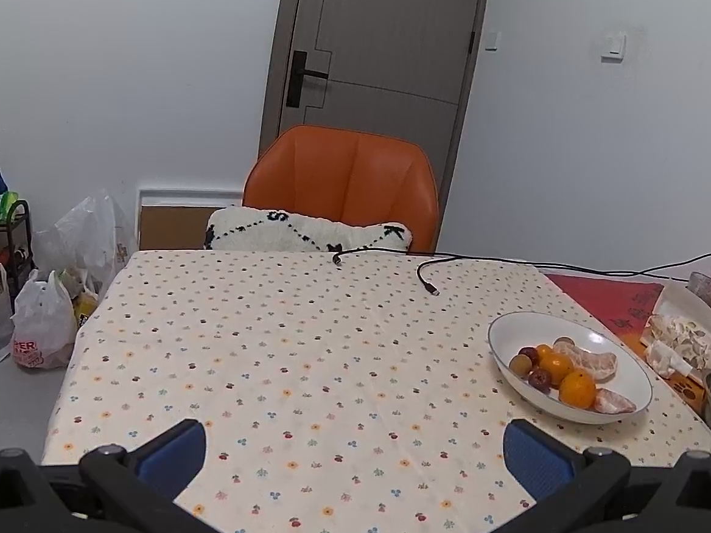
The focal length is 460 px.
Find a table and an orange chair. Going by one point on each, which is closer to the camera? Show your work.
Table: at (301, 336), depth ≈ 48.0 cm
Orange chair: at (343, 184), depth ≈ 109.5 cm
Depths: 48.0 < 109.5
Closer: table
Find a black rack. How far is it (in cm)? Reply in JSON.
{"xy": [10, 228], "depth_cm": 131.5}
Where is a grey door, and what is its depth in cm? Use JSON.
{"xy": [386, 25], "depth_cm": 156.5}
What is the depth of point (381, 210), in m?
1.082
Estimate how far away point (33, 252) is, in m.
1.369
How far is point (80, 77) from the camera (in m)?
1.318
